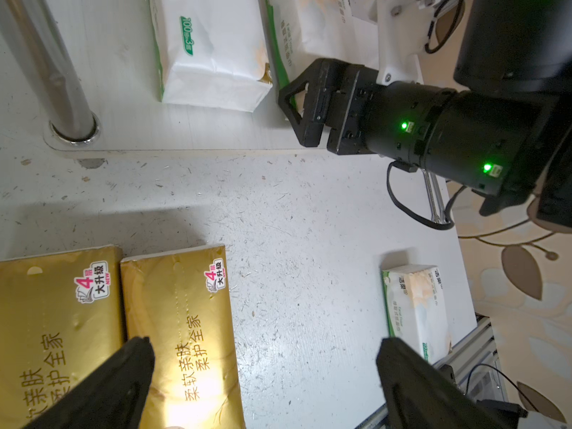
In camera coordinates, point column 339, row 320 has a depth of 364 millimeters.
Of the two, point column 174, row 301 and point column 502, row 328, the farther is point column 502, row 328.
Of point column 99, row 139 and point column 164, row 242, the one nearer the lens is point column 99, row 139.
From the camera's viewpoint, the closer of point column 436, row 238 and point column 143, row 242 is point column 143, row 242.
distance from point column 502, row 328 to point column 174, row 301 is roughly 751 millimeters
